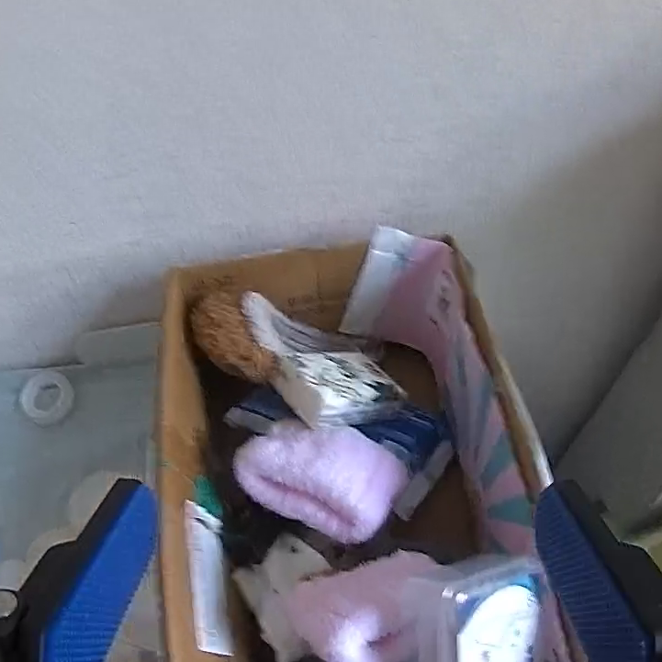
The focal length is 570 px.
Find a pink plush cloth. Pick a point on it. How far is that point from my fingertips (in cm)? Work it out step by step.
Where the fingertips would meet: pixel (345, 488), depth ≈ 12.9 cm
Pink plush cloth: pixel (332, 479), depth ≈ 26.5 cm
Forward = object depth - fingertip depth = 26.5 - 12.9 = 13.6 cm
Right of the fingertips ≈ -0.5 cm
Down from the fingertips ≈ 3.4 cm
Distance = √(forward² + right² + down²) = √(13.6² + (-0.5)² + 3.4²) = 14.0 cm
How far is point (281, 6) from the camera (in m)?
0.232
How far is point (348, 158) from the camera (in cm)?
30.0
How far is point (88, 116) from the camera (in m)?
0.259
